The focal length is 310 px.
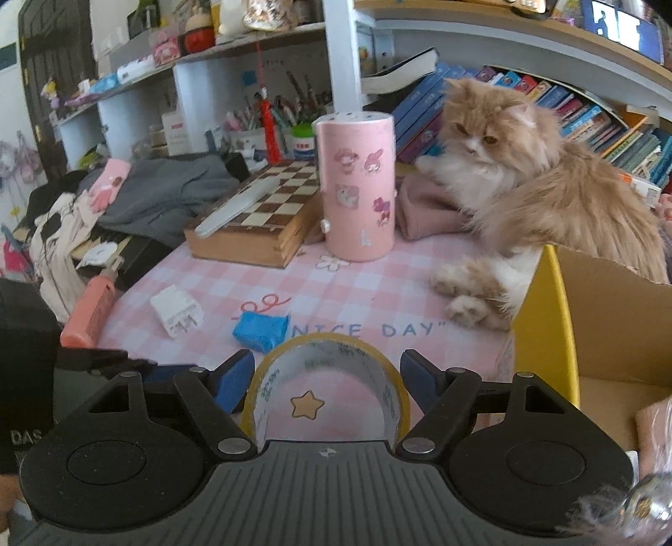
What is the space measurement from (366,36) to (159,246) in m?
0.558

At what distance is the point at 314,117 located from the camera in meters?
0.627

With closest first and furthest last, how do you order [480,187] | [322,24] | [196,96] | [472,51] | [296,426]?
1. [296,426]
2. [480,187]
3. [322,24]
4. [472,51]
5. [196,96]

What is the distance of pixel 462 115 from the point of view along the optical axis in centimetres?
32.2

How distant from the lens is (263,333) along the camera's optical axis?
26.0 centimetres

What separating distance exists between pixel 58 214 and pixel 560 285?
81.4cm

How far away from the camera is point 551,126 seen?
284mm

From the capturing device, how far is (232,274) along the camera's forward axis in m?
0.364

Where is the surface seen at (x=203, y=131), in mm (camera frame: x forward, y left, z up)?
(666, 297, 361)

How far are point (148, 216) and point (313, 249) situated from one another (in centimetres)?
27.9

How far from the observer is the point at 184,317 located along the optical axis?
0.944 ft

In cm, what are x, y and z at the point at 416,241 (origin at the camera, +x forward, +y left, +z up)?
(38.7, -11.6, 4.9)

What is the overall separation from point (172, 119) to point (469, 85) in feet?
2.291

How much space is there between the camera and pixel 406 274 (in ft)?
1.104

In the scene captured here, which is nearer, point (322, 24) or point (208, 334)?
point (208, 334)

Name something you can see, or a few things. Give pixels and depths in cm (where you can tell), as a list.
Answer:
- yellow tape roll (389,399)
- yellow cardboard box (597,336)
- fluffy cat (534,198): 27.2 cm
- pink cylinder (357,189): 30.8 cm
- wooden chess box (261,223): 36.3 cm

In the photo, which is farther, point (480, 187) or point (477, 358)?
point (480, 187)

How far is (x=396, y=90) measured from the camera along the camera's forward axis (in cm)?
41.4
